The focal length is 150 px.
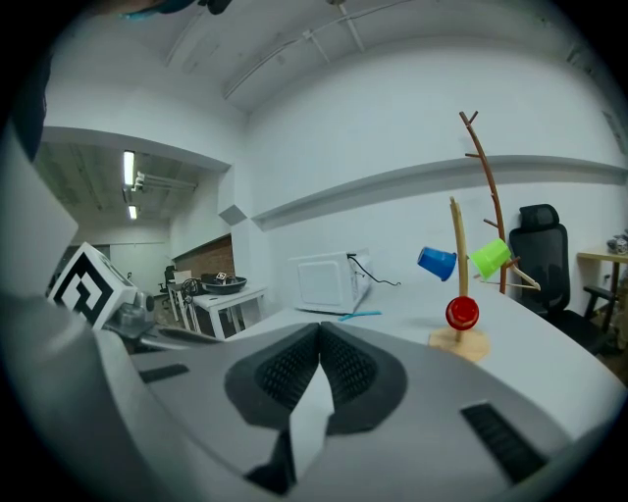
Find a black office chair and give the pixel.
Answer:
(542, 251)

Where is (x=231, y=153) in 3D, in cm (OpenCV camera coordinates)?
(-103.2, -111.9, 138.3)

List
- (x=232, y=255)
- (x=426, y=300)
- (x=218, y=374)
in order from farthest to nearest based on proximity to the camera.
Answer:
(x=232, y=255) → (x=426, y=300) → (x=218, y=374)

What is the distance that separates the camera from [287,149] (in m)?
1.26

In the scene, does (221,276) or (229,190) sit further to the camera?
(229,190)

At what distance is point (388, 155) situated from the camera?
0.85m

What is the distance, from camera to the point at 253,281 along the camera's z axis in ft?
4.85

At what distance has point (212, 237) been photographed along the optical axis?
2.14 m

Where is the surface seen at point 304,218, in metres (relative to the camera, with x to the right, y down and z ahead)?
(-0.146, -0.298, 1.361)

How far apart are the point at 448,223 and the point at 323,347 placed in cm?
114.5

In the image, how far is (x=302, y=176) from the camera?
1180 millimetres

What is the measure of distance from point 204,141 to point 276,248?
4.626 ft

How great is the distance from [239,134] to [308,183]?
1361mm

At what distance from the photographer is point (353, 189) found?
1.12 meters

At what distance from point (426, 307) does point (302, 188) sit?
116.4cm

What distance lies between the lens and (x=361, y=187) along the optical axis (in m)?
1.09

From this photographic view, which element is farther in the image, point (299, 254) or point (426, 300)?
point (299, 254)

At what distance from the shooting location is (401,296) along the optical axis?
66.7cm
